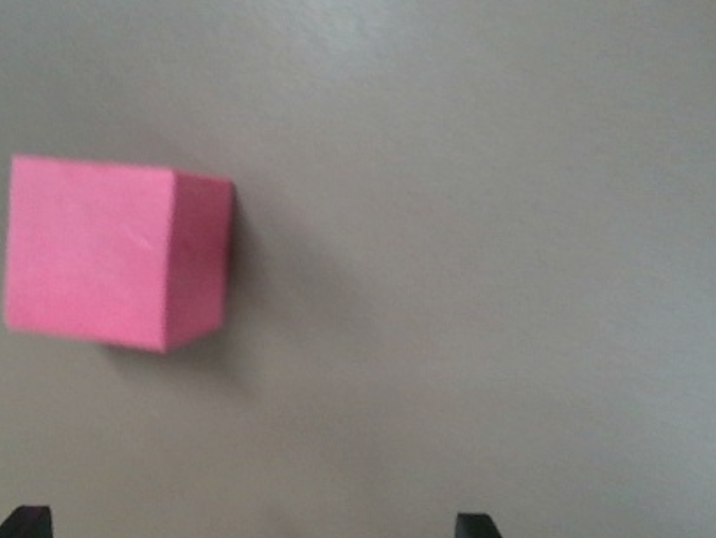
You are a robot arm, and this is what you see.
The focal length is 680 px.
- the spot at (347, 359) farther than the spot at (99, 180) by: 0.06 metres.
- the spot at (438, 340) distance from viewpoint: 0.27 metres.
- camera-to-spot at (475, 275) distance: 0.27 metres.
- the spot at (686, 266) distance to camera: 0.26 metres.
